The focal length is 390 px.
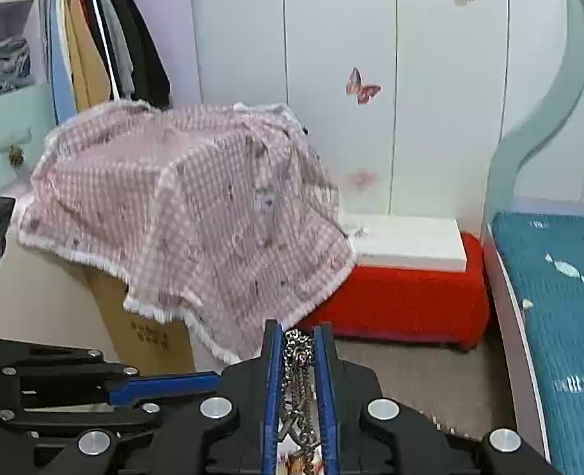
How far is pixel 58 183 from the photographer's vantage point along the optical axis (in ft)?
3.056

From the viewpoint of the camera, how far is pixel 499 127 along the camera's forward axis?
1247 mm

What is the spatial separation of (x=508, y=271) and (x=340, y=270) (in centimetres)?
54.6

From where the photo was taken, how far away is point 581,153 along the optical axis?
117.4 centimetres

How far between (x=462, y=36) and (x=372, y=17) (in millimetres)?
320

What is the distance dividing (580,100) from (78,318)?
186.1 centimetres

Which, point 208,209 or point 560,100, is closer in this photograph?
point 208,209

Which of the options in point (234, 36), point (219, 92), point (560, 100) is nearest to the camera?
point (560, 100)

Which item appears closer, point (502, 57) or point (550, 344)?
point (550, 344)

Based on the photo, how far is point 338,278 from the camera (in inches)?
50.11

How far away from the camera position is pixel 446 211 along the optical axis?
145.6 centimetres

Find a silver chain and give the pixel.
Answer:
[297, 395]

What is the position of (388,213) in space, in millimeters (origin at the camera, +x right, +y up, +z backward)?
(380, 94, -1524)

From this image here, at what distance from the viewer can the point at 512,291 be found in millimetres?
1016

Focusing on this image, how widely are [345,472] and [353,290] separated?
1253 mm

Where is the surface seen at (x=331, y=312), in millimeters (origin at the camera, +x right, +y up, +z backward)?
(136, -261, -1356)

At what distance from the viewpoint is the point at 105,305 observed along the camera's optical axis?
113.4cm

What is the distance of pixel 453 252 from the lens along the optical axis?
4.052 ft
